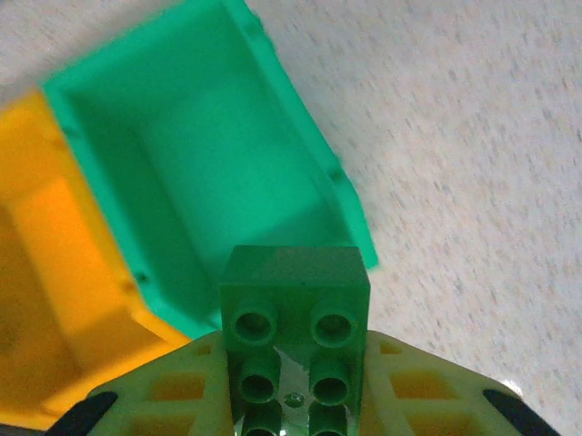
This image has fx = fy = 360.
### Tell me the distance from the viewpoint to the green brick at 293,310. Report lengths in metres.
Estimated at 0.077 metres.

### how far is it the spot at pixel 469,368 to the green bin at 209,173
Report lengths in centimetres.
~22.8 centimetres

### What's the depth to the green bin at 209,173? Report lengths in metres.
Depth: 0.260 metres.

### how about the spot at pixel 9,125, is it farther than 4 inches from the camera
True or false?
true

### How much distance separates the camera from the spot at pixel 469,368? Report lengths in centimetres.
The camera is 24.1 centimetres from the spot at pixel 469,368.

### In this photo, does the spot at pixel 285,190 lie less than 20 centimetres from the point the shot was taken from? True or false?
false

